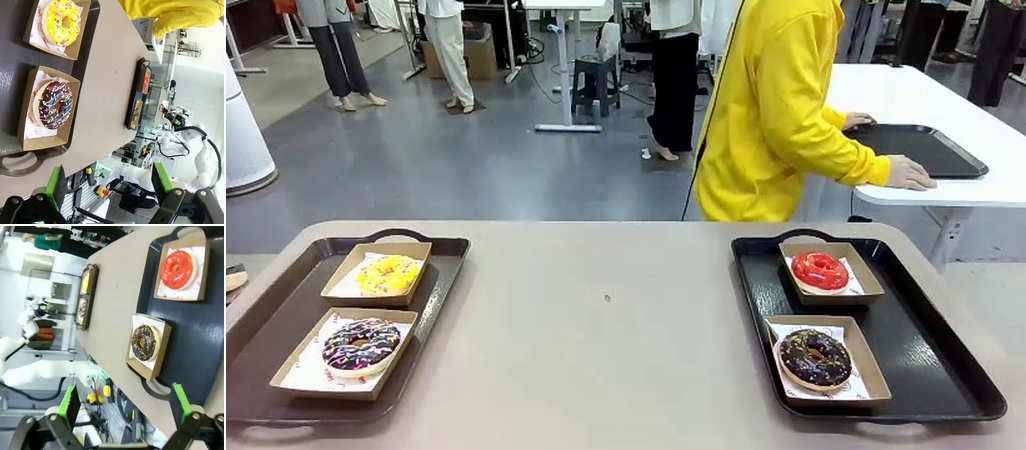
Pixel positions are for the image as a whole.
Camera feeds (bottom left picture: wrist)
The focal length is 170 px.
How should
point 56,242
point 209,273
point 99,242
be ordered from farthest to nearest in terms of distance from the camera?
point 99,242 → point 56,242 → point 209,273

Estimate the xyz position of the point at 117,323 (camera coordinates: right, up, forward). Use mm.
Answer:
(22, 56, 642)

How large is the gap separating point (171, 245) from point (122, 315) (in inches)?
12.35

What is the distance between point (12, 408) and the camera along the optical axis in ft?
13.812

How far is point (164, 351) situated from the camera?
1.243 ft

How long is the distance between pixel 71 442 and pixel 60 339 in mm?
4530

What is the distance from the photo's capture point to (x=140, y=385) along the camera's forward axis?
1.574ft

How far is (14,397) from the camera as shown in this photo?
166.69 inches

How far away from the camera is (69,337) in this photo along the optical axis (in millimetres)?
4478

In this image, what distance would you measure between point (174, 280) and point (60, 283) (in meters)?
4.425

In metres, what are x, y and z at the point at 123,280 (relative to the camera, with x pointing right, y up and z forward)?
(0.043, 0.223, 0.629)

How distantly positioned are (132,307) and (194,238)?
306 millimetres

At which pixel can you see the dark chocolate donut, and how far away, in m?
(143,342), 0.418 m

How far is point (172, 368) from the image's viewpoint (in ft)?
1.203

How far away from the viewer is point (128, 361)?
0.486m

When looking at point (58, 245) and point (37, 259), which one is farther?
point (37, 259)

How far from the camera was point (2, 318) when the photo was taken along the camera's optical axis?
12.535 ft

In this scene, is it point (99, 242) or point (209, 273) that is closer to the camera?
point (209, 273)
